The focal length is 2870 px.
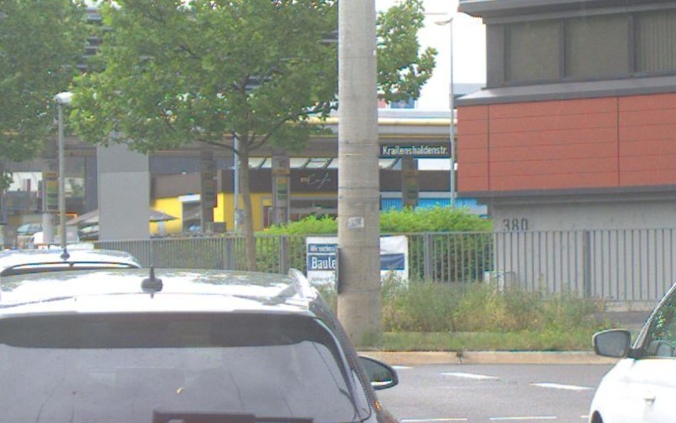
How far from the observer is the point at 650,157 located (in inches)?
2297

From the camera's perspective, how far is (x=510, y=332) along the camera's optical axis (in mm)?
36702

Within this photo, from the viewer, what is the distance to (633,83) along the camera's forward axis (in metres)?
59.0

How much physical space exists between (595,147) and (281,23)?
16.1 meters

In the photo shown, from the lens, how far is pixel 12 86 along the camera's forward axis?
51.6m

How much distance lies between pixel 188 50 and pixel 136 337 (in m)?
37.0

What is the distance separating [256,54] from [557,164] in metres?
16.2

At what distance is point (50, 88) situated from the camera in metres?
55.7

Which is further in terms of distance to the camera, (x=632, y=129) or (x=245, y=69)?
(x=632, y=129)

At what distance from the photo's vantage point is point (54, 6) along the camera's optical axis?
52.1 metres

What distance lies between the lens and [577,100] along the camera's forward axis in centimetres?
5953

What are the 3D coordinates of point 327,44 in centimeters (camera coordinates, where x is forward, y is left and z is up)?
(4532, 15, 261)

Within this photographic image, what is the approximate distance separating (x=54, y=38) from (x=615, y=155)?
42.6 feet

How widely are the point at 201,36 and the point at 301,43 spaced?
6.34 ft

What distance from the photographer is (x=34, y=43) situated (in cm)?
5240

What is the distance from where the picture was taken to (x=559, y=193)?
60321 millimetres

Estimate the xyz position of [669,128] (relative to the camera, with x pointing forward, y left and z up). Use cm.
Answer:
(5804, -666, 165)

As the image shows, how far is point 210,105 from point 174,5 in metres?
2.58

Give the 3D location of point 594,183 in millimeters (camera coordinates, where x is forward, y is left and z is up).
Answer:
(59453, -5291, 558)
